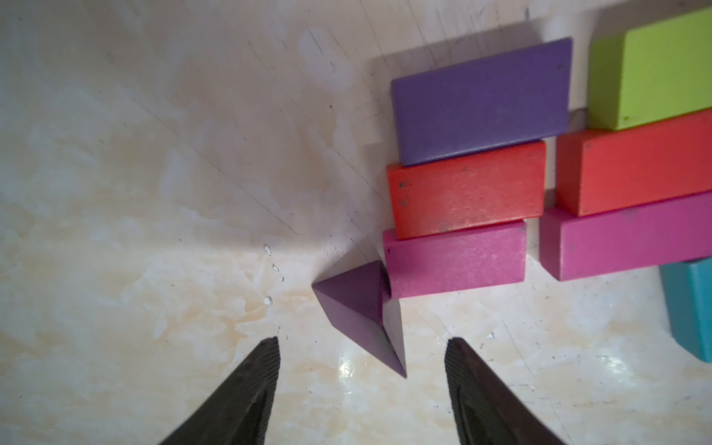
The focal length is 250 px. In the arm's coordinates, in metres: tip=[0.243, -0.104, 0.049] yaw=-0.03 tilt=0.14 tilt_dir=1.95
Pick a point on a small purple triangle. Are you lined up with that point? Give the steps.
Small purple triangle: at (359, 306)
Spot straight below the gripper: (359, 330)
Gap right in the image ≈ 0.001 m
Gap up in the image ≈ 0.009 m
Image right, in the arm's axes = (cos(yaw), sin(yaw)) = (cos(-0.03), sin(-0.03)) = (1.000, -0.030)
Image up, in the arm's axes = (-sin(yaw), cos(yaw)) = (0.030, 1.000)
Move = gap right * image right + gap up * image up = 0.001 * (1.000, -0.030) + 0.009 * (0.030, 1.000) = (0.001, 0.009) m
Goal = tip + move = (0.243, -0.104) + (0.001, 0.009) = (0.244, -0.095) m
Distance to move = sqrt(0.001^2 + 0.009^2) = 0.009 m
Lined up (within 0.02 m)? 0.009 < 0.02, so yes
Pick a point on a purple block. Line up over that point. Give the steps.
Purple block: at (490, 102)
Spot straight below the gripper: (359, 330)
Gap right in the image ≈ 0.046 m
Gap up in the image ≈ 0.084 m
Image right, in the arm's axes = (cos(yaw), sin(yaw)) = (cos(-0.03), sin(-0.03)) = (1.000, -0.030)
Image up, in the arm's axes = (-sin(yaw), cos(yaw)) = (0.030, 1.000)
Move = gap right * image right + gap up * image up = 0.046 * (1.000, -0.030) + 0.084 * (0.030, 1.000) = (0.049, 0.083) m
Goal = tip + move = (0.243, -0.104) + (0.049, 0.083) = (0.292, -0.021) m
Distance to move = sqrt(0.049^2 + 0.083^2) = 0.096 m
Lined up to begin with (within 0.02 m)? 0.096 >= 0.02, so no
